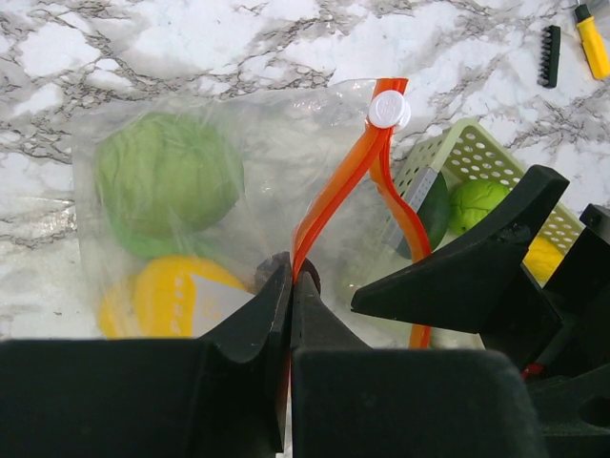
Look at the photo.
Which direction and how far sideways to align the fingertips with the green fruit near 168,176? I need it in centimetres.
Close to 10.5 centimetres left.
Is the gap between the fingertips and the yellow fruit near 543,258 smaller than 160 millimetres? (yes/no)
no
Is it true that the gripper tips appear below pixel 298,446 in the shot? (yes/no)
No.
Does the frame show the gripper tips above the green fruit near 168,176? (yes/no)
No.
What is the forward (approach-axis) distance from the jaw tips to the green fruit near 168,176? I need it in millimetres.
Roughly 145 millimetres ahead of the tips.
